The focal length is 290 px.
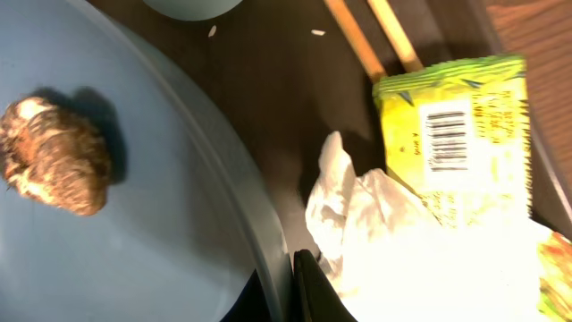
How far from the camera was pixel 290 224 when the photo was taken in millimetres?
155

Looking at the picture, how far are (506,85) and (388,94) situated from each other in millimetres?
43

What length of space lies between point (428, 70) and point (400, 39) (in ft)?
0.087

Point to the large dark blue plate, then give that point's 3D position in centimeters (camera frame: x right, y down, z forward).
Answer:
(162, 233), at (-5.5, 3.2, 12.7)

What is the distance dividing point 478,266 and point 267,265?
91 millimetres

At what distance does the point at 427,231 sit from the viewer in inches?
4.47

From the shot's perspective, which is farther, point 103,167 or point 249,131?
point 249,131

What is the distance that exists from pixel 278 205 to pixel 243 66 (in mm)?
75

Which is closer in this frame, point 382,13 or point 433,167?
point 433,167

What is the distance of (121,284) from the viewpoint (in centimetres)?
13.2

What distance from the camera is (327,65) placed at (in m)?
0.147

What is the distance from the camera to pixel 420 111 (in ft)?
0.394

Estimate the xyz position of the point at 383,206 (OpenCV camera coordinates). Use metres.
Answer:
(0.041, 0.019, 0.123)

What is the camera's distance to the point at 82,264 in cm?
13.5

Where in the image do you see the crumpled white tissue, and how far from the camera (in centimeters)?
[375,224], 12.3 centimeters

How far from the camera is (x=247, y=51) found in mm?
150

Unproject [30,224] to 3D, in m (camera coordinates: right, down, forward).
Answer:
(-0.121, 0.030, 0.135)

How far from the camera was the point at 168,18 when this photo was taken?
15.2 centimetres
